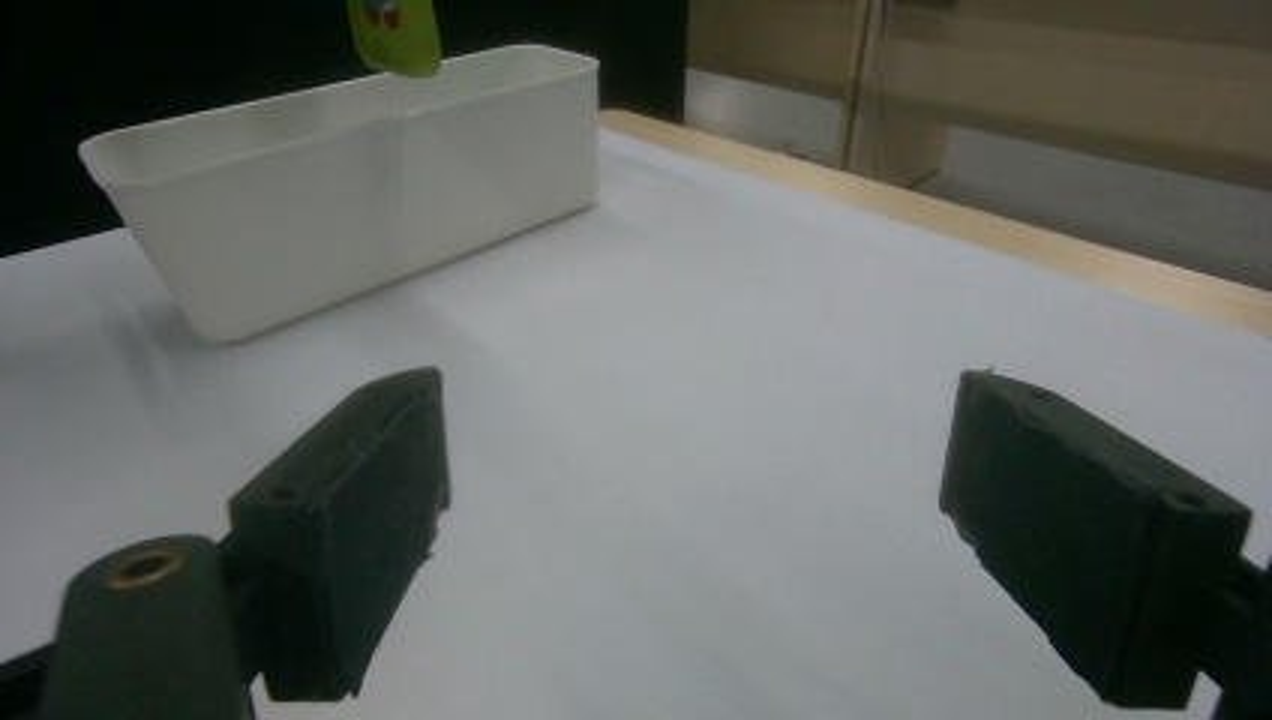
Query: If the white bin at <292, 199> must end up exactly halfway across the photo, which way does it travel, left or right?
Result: right
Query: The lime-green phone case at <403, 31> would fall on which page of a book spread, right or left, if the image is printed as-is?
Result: left
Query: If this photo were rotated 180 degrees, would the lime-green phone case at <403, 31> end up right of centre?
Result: yes
